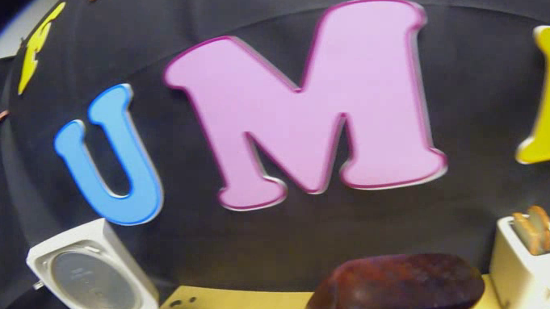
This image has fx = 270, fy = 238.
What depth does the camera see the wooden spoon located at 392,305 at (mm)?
38 mm
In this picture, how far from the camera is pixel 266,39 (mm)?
306 mm
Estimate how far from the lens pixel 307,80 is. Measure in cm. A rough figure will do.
32 cm
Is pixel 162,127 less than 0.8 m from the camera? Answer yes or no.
yes
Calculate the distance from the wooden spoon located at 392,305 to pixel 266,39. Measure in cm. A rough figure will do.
34 cm
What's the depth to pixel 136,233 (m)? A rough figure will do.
0.52 m
